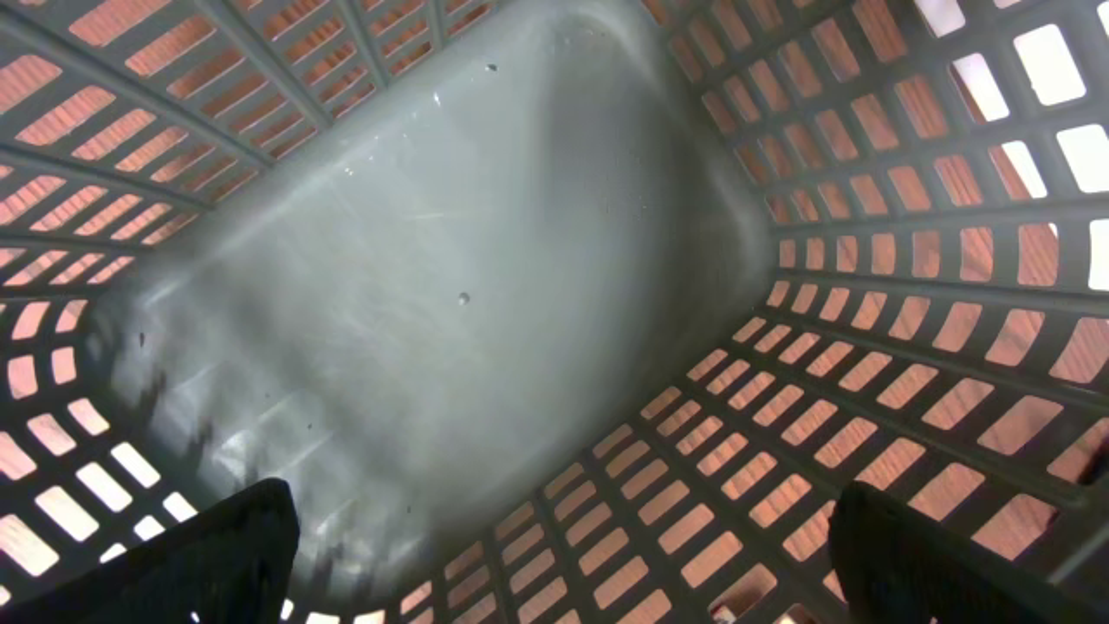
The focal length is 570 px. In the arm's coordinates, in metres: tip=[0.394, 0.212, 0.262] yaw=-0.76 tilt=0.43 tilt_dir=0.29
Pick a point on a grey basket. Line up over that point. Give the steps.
Grey basket: at (449, 297)
Going straight down, the gripper lands at: (464, 332)
Offset right in the picture ≈ -0.009 m
Offset up in the picture ≈ 0.021 m
Picture right, in the arm's axes = (cos(yaw), sin(yaw)) = (cos(-0.76), sin(-0.76)) = (0.725, -0.689)
Picture up, in the arm's axes = (-sin(yaw), cos(yaw)) = (0.689, 0.725)
Move = offset right * picture right + offset up * picture up = -0.009 * (0.725, -0.689) + 0.021 * (0.689, 0.725) = (0.008, 0.021) m
New position = tip + move = (0.394, 0.212) + (0.008, 0.021) = (0.402, 0.233) m
Distance to move = sqrt(0.008^2 + 0.021^2) = 0.022 m
Lined up to begin with (within 0.02 m)? 0.022 >= 0.02, so no
